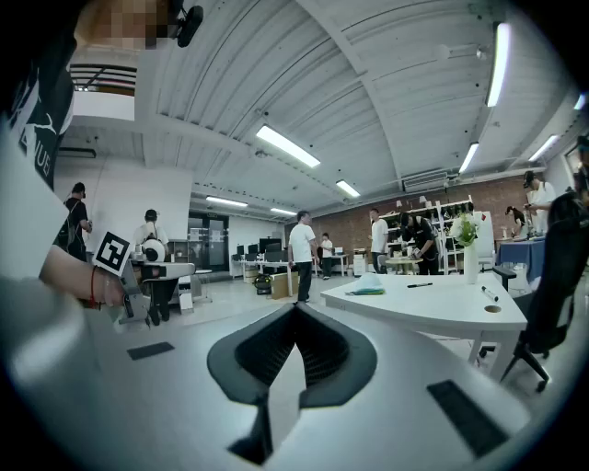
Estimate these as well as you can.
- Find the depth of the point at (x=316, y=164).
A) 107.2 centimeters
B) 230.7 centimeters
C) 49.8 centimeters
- B
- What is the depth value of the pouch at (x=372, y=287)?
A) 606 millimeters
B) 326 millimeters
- A
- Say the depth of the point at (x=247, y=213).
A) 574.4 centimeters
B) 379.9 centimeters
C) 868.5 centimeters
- A
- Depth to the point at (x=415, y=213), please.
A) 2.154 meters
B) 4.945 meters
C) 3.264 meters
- C
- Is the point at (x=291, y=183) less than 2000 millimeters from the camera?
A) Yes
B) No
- B
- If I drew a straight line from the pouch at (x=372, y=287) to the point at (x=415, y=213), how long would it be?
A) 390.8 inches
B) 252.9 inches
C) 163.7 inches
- C
